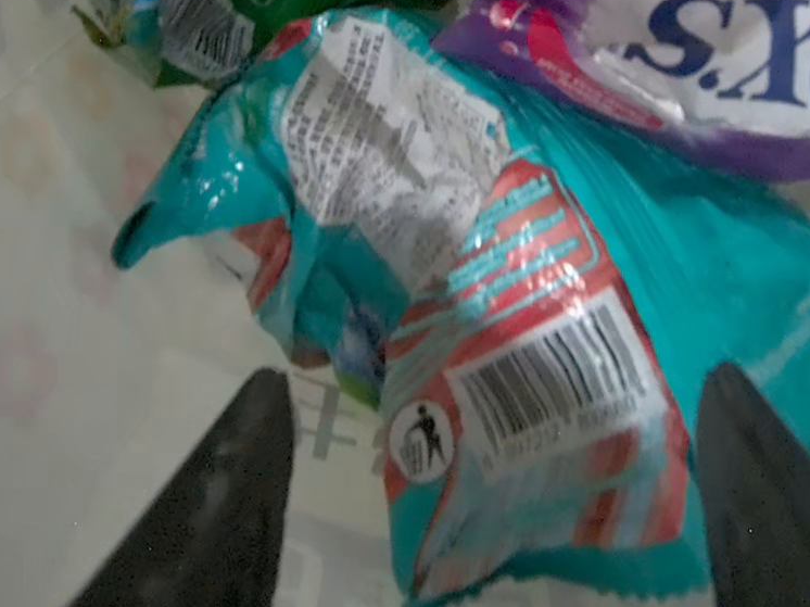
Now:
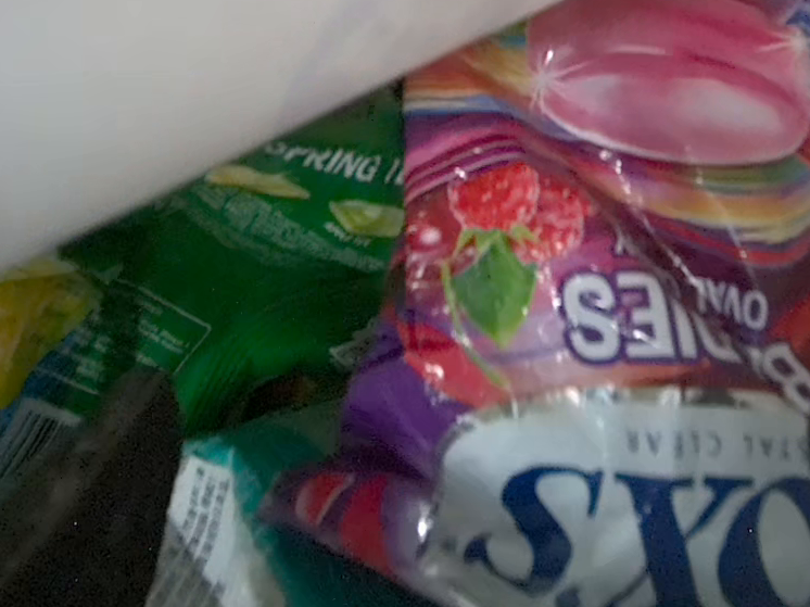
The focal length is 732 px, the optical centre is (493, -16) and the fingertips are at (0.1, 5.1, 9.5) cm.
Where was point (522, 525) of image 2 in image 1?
[664, 39]
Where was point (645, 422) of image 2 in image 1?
out of view
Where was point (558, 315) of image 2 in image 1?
out of view
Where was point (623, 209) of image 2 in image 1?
out of view
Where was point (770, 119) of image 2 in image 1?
out of view
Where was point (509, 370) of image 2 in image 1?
out of view
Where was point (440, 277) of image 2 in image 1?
out of view
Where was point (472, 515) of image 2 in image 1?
[626, 31]
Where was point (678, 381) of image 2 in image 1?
out of view
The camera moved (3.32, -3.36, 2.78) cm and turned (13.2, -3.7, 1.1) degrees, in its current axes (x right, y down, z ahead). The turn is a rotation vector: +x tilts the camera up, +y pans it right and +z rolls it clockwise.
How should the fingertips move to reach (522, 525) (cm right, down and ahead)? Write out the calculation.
Same point in image 1: (664, 39)
Lens distortion: small, but non-square pixels can throw off triangulation
Depth ~ 10.4 cm
Right of the camera ~ 0.4 cm
Down from the camera ~ 7.2 cm
Offset = (right, down, depth) - fingertips = (0.4, 7.2, 10.4) - (0.1, 5.1, 9.5) = (0.3, 2.1, 0.9) cm
Between the fingers? no
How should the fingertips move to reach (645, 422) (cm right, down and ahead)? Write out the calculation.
Same point in image 1: out of view, so can't triangulate
Depth ~ 10.7 cm
Right of the camera ~ 2.2 cm
Down from the camera ~ 6.0 cm
Offset = (right, down, depth) - fingertips = (2.2, 6.0, 10.7) - (0.1, 5.1, 9.5) = (2.1, 0.9, 1.2) cm
Between the fingers? maybe
